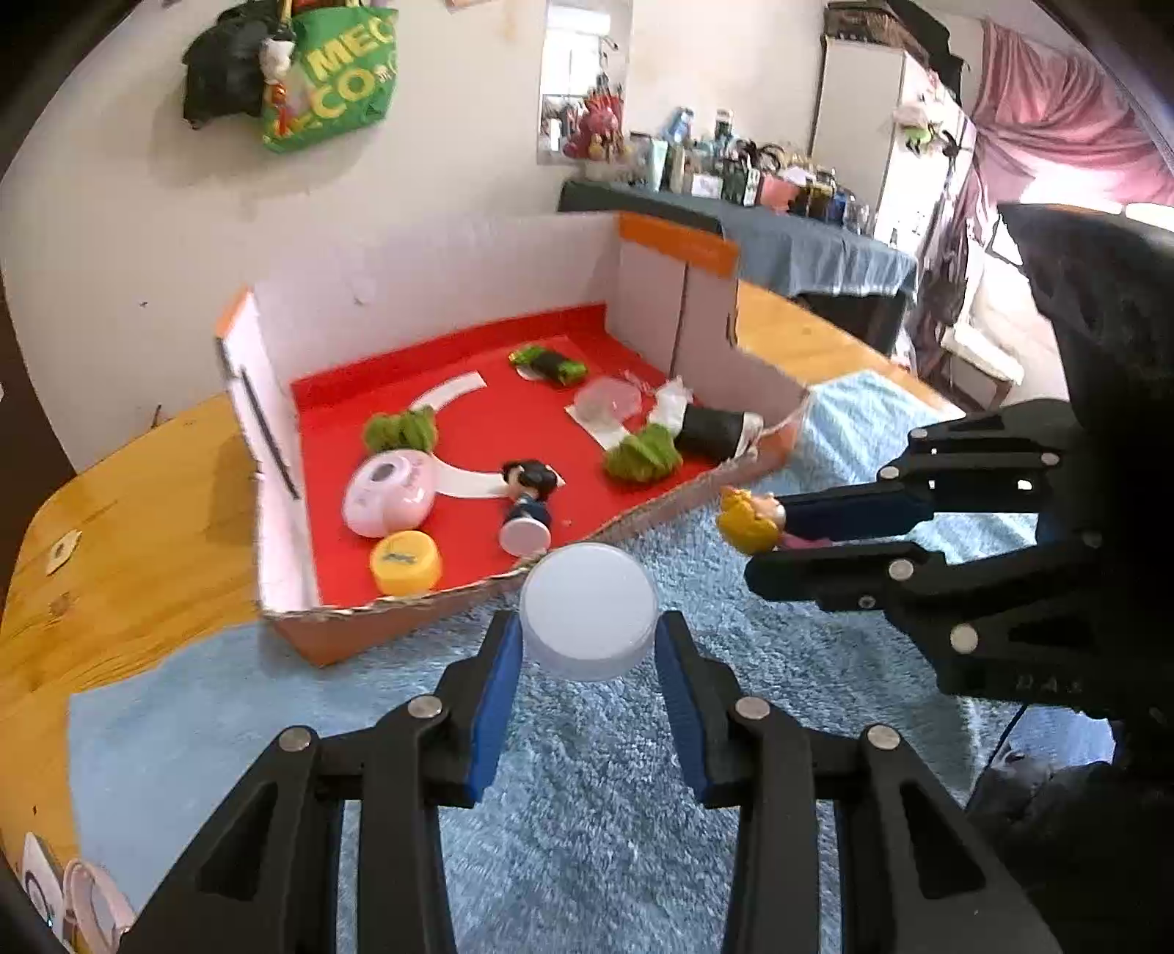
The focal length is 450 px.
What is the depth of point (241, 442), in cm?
28.3
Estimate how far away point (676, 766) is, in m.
0.145
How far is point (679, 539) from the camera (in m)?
0.225
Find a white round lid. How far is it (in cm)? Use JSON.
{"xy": [589, 613], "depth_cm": 12.2}
